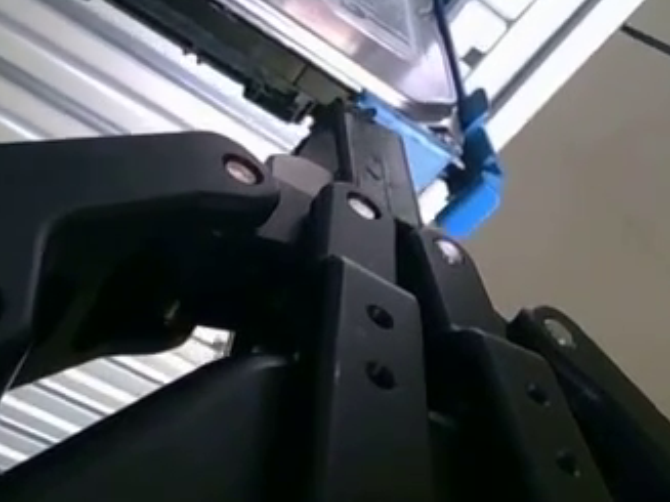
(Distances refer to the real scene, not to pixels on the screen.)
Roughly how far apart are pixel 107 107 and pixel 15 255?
0.922ft

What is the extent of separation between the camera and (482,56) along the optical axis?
33.6cm

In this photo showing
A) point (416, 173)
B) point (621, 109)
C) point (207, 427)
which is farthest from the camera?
point (621, 109)

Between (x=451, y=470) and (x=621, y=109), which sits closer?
(x=451, y=470)

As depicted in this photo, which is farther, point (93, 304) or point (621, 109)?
point (621, 109)

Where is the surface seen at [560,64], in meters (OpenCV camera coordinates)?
(0.095, -0.078, 0.337)

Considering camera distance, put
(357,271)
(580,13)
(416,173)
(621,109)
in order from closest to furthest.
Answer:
(357,271) < (416,173) < (580,13) < (621,109)

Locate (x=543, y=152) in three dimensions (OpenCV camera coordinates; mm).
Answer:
(338, -160, 1311)

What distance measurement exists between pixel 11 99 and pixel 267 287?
27.0cm

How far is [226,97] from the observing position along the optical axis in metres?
0.343

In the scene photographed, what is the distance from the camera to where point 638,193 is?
4.514 ft

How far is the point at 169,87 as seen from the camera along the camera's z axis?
1.115 feet

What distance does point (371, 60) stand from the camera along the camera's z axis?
0.593 feet

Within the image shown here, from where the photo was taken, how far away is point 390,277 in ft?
0.363

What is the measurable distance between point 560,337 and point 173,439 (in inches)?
2.43

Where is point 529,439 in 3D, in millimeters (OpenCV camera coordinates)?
(20, 20, 88)

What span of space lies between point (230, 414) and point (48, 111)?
0.971 feet

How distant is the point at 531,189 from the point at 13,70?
1.125 meters

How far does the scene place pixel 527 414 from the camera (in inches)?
3.60

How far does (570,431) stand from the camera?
9.3cm

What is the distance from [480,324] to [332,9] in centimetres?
9.8

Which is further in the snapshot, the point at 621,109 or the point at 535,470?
the point at 621,109

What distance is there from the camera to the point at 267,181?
0.374 feet
